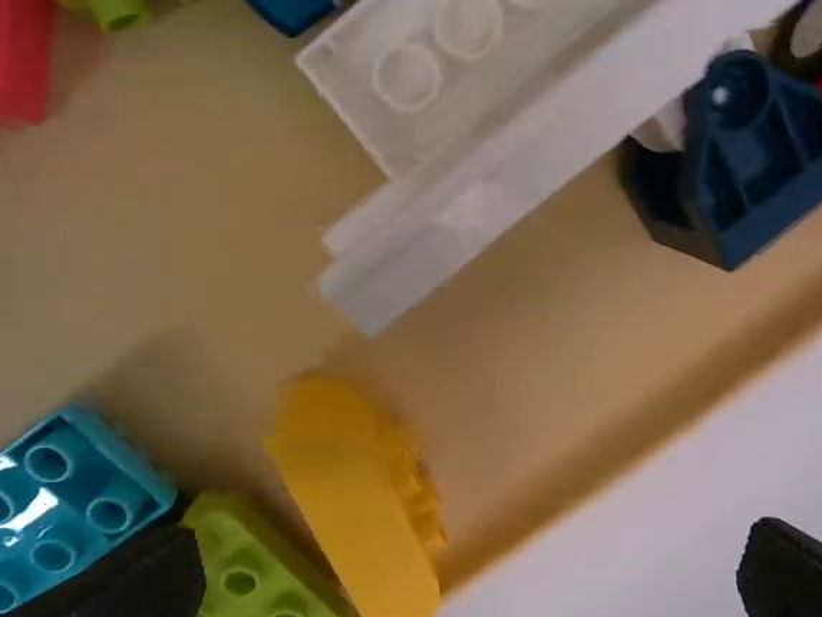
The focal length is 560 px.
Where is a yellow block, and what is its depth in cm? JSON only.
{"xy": [346, 458], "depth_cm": 11.7}
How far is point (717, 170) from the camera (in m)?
0.111
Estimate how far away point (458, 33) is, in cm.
11.6
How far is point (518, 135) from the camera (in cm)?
9.4
